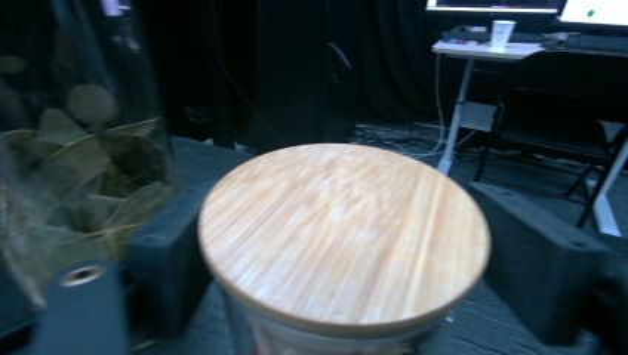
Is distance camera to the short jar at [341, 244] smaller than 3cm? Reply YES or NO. NO.
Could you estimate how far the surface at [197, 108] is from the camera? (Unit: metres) 1.620m.
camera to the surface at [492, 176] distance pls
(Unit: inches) 72.6in.
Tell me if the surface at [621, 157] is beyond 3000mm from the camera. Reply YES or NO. NO.
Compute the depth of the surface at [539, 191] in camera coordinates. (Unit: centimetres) 170.4cm.
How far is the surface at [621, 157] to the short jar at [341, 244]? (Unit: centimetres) 204.1cm.
